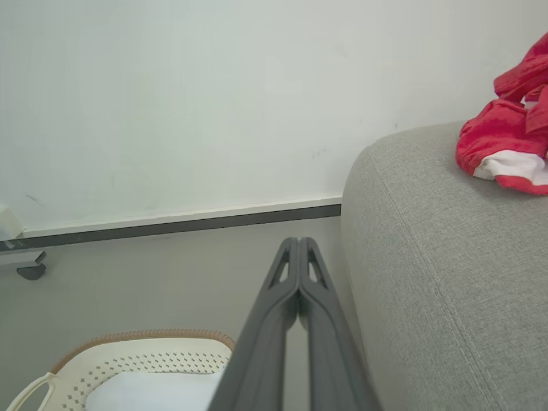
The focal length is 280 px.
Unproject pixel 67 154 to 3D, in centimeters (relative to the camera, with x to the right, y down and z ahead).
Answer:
(-53.5, -13.0, 77.3)

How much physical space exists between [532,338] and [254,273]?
23.39 inches

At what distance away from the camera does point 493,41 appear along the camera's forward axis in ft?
1.784

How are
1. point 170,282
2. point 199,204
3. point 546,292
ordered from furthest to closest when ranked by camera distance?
point 199,204
point 170,282
point 546,292

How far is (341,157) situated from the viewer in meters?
0.721

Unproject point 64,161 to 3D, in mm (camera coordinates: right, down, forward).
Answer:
(-551, -114, 785)

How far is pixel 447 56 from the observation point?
57.1cm

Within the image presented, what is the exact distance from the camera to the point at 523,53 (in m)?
0.547

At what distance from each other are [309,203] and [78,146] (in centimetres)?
61.5

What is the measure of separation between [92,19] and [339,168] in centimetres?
61.5

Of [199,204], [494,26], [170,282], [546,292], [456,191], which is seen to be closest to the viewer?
[546,292]

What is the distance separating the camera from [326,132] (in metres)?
0.688

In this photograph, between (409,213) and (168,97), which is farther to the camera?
(168,97)

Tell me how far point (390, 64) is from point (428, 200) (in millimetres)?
438

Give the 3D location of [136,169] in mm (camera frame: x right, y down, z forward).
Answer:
(-366, -93, 784)

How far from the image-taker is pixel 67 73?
65.9 cm

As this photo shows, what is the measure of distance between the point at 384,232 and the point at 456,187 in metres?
0.087

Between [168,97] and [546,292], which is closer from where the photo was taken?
[546,292]

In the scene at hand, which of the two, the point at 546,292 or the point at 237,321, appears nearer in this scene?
the point at 546,292

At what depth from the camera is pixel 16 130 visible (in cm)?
74.3

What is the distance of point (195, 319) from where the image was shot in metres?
0.617

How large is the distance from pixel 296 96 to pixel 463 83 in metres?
0.375

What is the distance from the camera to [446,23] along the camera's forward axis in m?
0.540
